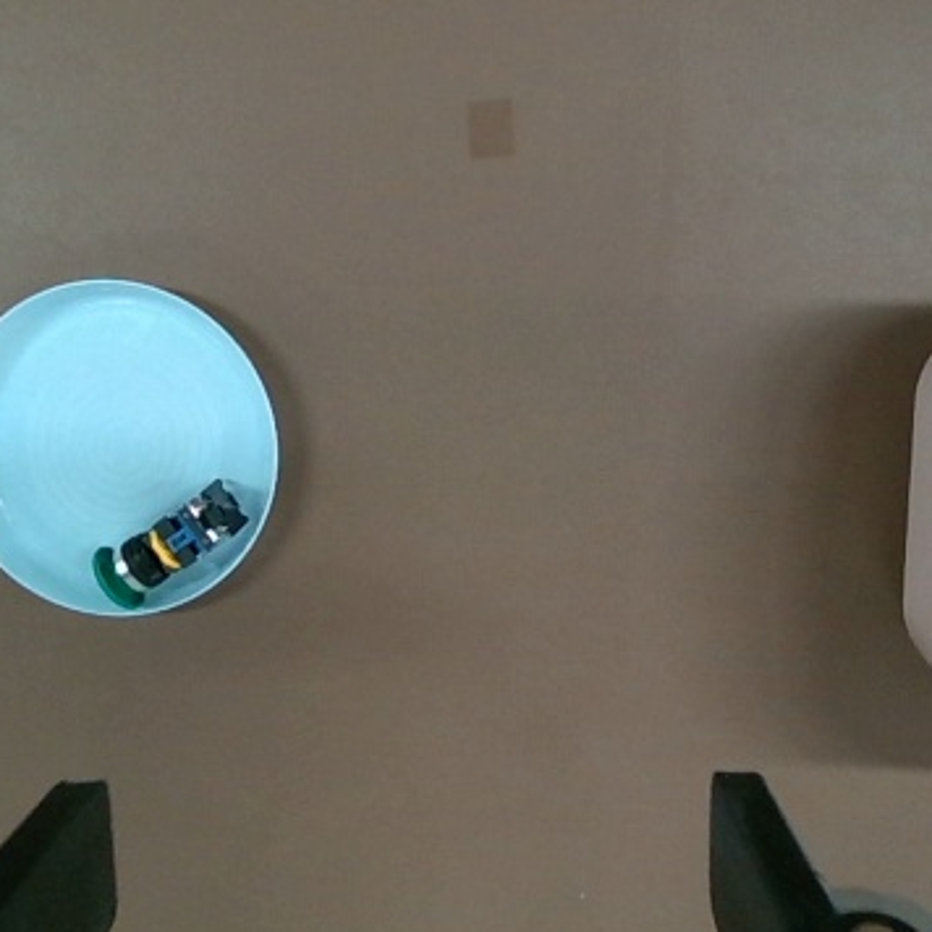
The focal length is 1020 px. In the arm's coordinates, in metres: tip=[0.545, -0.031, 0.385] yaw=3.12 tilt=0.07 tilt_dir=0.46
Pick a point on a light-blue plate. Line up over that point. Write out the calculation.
Light-blue plate: pixel (103, 399)
Going straight down, the gripper lands at: (506, 441)
Gap right in the picture ≈ -0.223 m
Gap up in the picture ≈ 0.026 m
Picture right, in the arm's axes = (cos(yaw), sin(yaw)) = (cos(3.12), sin(3.12)) = (-1.000, 0.022)
Picture up, in the arm's axes = (-sin(yaw), cos(yaw)) = (-0.022, -1.000)
Move = gap right · picture right + gap up · picture up = -0.223 · (-1.000, 0.022) + 0.026 · (-0.022, -1.000) = (0.222, -0.031) m
New position = tip + move = (0.545, -0.031) + (0.222, -0.031) = (0.767, -0.062) m
Distance to move = √(0.222² + (-0.031)²) = 0.224 m
Lined up before the move (within 0.02 m)? 0.224 ≥ 0.02, so no
